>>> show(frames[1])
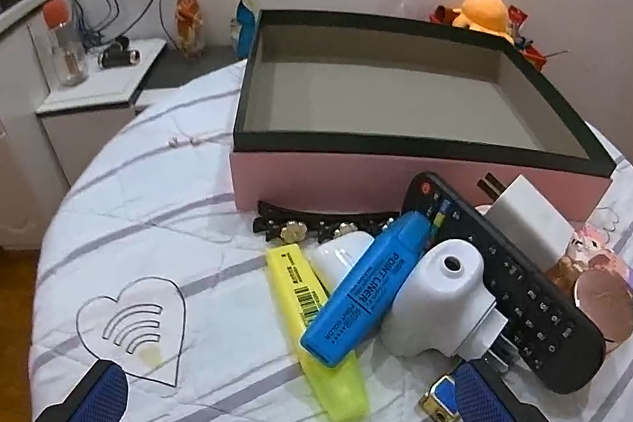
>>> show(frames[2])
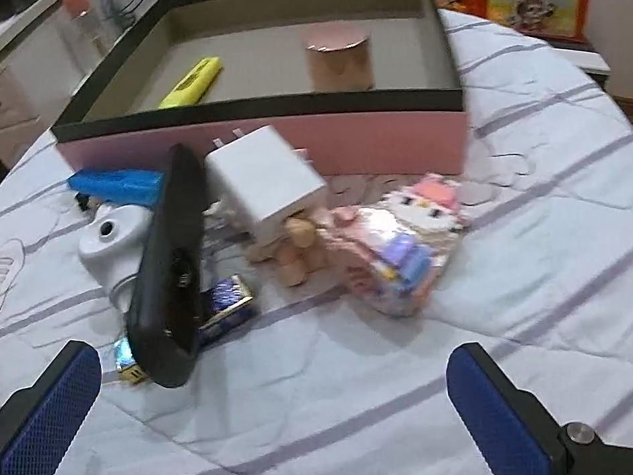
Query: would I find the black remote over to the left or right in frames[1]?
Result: right
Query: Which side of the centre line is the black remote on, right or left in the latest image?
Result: left
